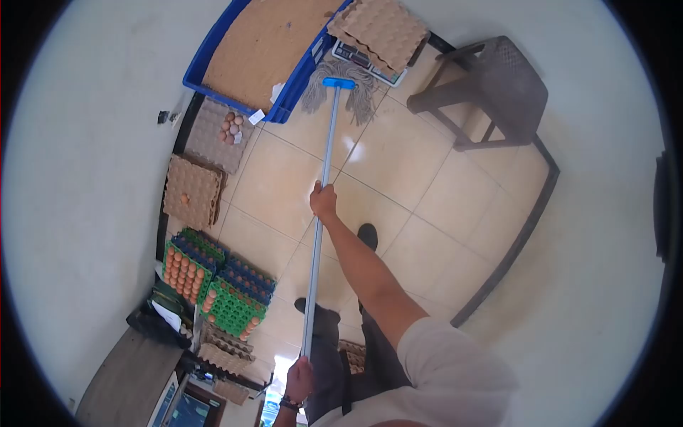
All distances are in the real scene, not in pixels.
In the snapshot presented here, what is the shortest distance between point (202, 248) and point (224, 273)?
0.657 ft

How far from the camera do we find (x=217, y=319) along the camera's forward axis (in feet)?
2.869

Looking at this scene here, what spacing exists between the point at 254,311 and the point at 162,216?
0.739m

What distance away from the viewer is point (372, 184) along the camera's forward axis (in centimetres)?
99.0

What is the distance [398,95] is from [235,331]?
1.394m

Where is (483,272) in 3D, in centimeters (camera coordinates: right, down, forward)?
(96.8, 42.8, 114.2)

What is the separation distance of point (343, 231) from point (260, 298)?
0.699 metres

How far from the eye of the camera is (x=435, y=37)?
71.9cm

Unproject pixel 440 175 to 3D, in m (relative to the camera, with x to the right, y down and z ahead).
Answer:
(0.506, -0.149, 0.967)

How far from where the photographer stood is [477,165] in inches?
37.09

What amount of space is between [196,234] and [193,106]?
2.132 ft

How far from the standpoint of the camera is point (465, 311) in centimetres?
116.9

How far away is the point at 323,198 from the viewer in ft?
1.835

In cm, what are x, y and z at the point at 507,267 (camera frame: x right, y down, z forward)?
(108.8, 38.1, 103.1)

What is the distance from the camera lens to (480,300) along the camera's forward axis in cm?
108.6

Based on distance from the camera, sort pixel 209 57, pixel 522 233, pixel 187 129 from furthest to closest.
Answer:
pixel 522 233, pixel 187 129, pixel 209 57

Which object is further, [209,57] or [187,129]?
[187,129]

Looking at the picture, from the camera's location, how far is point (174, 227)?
39.83 inches

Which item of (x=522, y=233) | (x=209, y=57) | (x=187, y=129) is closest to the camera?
(x=209, y=57)

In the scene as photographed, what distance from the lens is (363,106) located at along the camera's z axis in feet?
2.833

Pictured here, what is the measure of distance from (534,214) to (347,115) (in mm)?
1235
